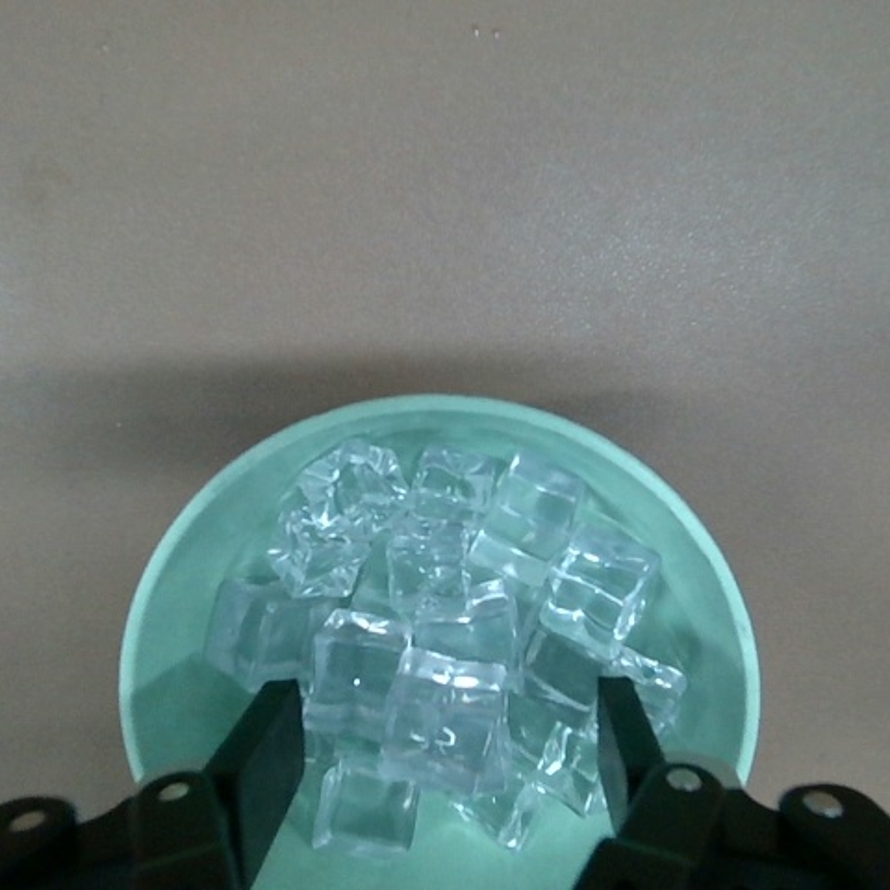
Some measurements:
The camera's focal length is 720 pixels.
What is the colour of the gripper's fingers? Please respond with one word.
Black
Required end-effector translation to the green bowl at column 158, row 629 in millimetres? Roughly is fine. Count right and up and forward as positive.
-62, 21, -6
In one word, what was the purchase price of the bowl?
Unknown
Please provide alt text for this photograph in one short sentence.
A gripper is positioned over a pale green bowl of clear, ice-like cubes on a plain brownish-grey surface.
